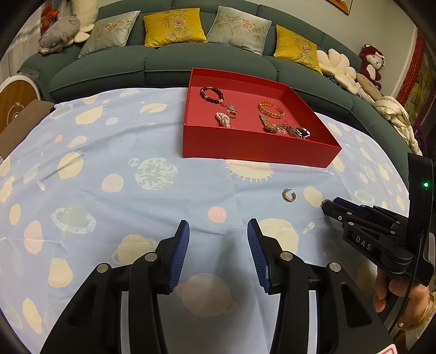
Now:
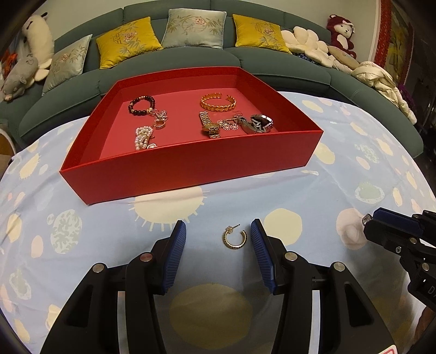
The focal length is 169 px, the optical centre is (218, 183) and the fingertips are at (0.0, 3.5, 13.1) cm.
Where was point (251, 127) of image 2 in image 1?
[296, 134]
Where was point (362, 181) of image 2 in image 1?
[360, 188]
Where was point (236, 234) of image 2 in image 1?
[289, 194]
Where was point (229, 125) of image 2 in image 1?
[281, 130]
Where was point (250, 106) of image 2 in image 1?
[293, 119]
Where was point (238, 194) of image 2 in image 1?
[289, 173]
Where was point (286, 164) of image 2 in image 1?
[314, 163]
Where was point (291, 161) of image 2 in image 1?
[317, 162]
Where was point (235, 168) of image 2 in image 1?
[285, 157]
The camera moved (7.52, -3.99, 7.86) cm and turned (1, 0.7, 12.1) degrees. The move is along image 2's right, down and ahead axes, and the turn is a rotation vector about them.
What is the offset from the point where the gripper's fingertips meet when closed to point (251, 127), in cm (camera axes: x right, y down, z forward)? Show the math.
Same point in image 1: (296, 134)
Lens distortion: too large to triangulate
Depth ≈ 19.6 cm
Right of the camera ≈ 4.0 cm
Down from the camera ≈ -6.8 cm
From the fingertips = (right, down, depth) - fingertips = (4.0, -6.8, 19.6) - (0.0, 3.5, 13.1) = (4.0, -10.3, 6.5) cm
Between the fingers? no
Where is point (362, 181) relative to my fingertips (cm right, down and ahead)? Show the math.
Same point in image 1: (360, 188)
Lens distortion: too large to triangulate
Depth ≈ 16.5 cm
Right of the camera ≈ 19.0 cm
Down from the camera ≈ -0.2 cm
From the fingertips = (right, down, depth) - fingertips = (19.0, -0.2, 16.5) - (0.0, 3.5, 13.1) = (19.0, -3.7, 3.4) cm
Between the fingers? no
